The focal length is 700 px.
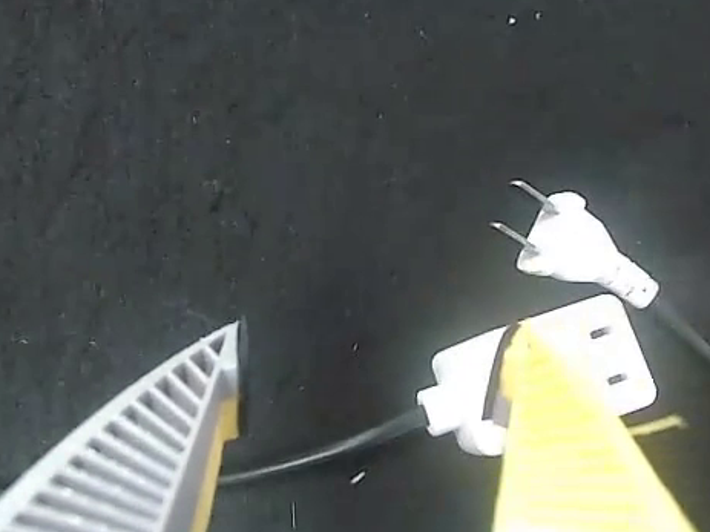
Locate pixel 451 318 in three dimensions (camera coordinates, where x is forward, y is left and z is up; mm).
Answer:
(189, -26, -14)

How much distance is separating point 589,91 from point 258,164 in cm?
10.3

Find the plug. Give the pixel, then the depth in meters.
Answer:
[565,241], 0.193 meters

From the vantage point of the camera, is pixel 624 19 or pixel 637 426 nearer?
pixel 637 426

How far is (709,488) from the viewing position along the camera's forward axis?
192mm

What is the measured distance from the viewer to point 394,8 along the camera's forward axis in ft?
0.681

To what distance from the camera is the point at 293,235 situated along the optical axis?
185mm

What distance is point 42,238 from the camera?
17.2 centimetres

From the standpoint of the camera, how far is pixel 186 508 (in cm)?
8.8

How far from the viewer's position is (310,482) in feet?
0.566

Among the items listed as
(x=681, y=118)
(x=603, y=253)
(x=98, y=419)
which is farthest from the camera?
(x=681, y=118)

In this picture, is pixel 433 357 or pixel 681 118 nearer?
pixel 433 357

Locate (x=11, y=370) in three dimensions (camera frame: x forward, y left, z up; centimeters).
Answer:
(16.3, 8.2, -2.5)

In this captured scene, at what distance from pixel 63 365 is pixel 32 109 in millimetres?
68

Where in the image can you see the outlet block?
[595, 356]

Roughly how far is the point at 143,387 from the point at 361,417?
0.281 feet

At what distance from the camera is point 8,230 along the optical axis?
170 mm

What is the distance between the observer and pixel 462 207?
19.7cm

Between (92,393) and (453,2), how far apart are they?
151 millimetres
